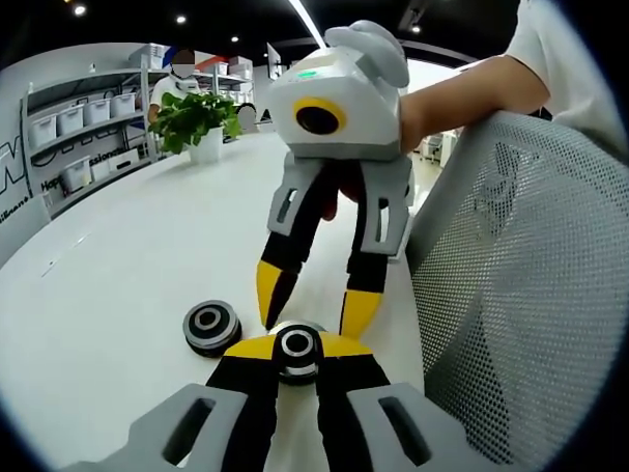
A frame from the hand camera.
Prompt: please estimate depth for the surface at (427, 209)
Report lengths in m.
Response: 0.239 m

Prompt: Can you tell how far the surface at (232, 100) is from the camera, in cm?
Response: 65.9 cm

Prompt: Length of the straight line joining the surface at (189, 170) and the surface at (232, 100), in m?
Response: 0.309 m

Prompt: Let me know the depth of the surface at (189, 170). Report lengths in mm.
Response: 635 mm

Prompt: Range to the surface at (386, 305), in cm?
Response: 16.9 cm

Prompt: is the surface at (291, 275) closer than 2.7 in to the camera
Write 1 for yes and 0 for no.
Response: 0

